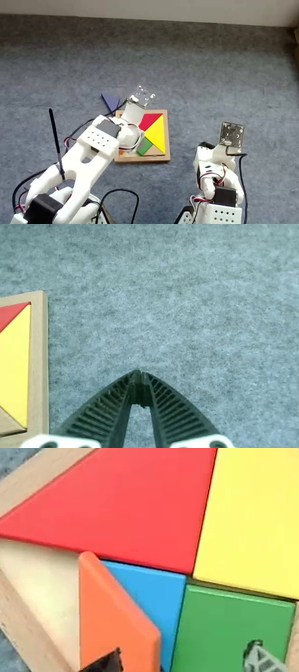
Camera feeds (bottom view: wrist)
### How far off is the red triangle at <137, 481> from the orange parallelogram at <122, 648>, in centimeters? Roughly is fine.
5

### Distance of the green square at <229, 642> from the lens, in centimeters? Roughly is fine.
14

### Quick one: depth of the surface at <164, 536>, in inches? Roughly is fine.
6

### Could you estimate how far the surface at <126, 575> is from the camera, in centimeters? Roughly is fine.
14

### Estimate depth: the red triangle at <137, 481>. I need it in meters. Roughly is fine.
0.14

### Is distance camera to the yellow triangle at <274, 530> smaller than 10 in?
yes

